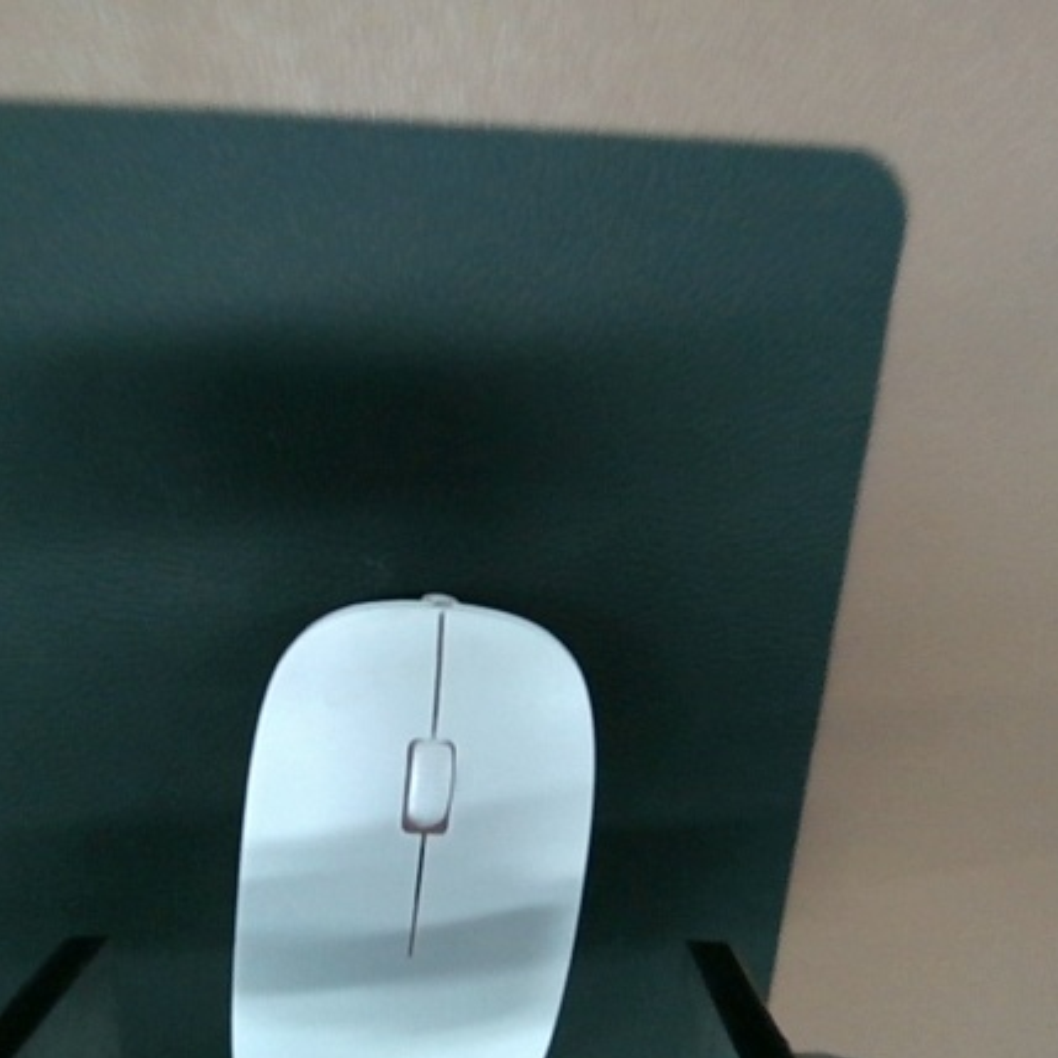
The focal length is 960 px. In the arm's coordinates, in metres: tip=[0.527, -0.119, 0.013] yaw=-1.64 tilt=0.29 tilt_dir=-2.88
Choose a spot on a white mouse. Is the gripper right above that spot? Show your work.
White mouse: at (418, 864)
Going straight down, the gripper lands at: (398, 913)
Offset right in the picture: about 0.004 m
Offset up in the picture: about 0.010 m
Picture right, in the arm's axes = (cos(yaw), sin(yaw)) = (cos(-1.64), sin(-1.64)) = (-0.069, -0.998)
Picture up, in the arm's axes = (-sin(yaw), cos(yaw)) = (0.998, -0.069)
Move = offset right * picture right + offset up * picture up = 0.004 * (-0.069, -0.998) + 0.010 * (0.998, -0.069) = (0.010, -0.005) m
Goal = tip + move = (0.527, -0.119) + (0.010, -0.005) = (0.537, -0.124) m
Length of the move = sqrt(0.010^2 + (-0.005)^2) = 0.011 m
Lined up (within 0.02 m)? 0.011 < 0.02, so yes
